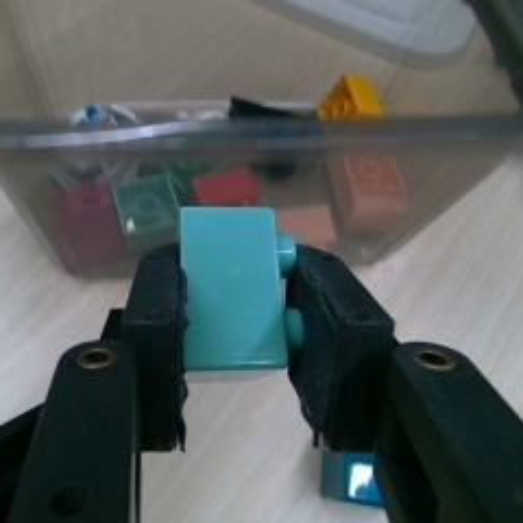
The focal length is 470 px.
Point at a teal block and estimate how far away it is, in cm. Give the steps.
Location: (142, 197)
Edge pixels: (120, 219), (178, 206)
Span in the image = √((178 − 120)² + (219 − 206)²) = 59 px
Physical span ≈ 2.5 cm
Distance from the camera = focal length × physical span / span in the image = 470 × 2.5 / 59 = 19.9 cm
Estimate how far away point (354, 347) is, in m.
0.075
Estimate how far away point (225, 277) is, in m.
0.097
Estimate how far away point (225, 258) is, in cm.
9.9
